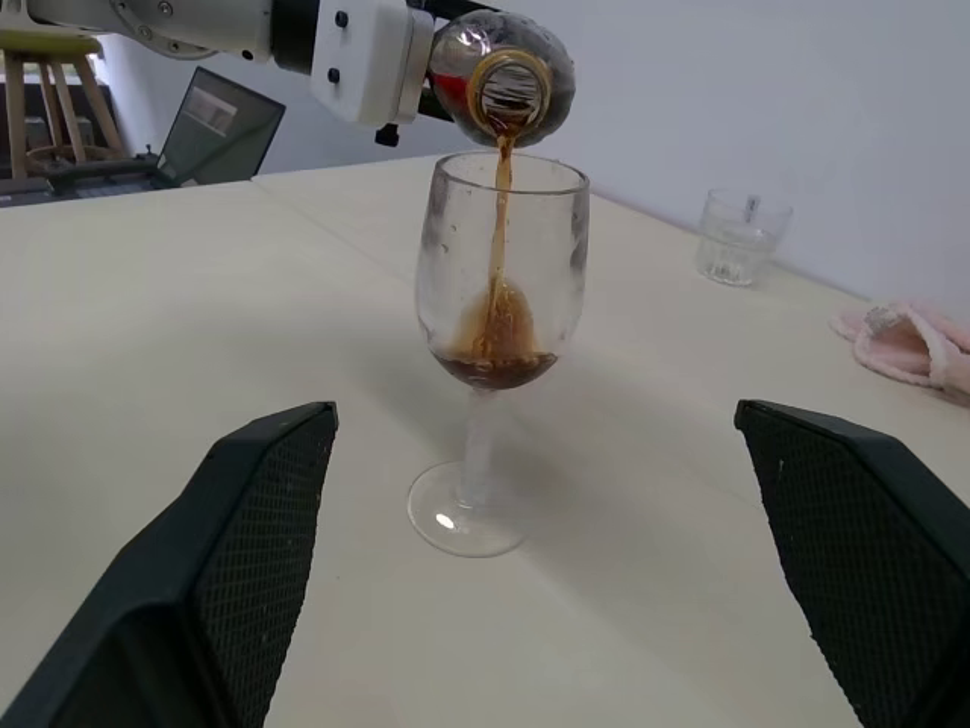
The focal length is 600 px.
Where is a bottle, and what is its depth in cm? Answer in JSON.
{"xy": [500, 72], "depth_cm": 22.9}
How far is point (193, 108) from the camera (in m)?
1.045
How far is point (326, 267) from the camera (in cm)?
54.8
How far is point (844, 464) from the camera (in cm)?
7.5
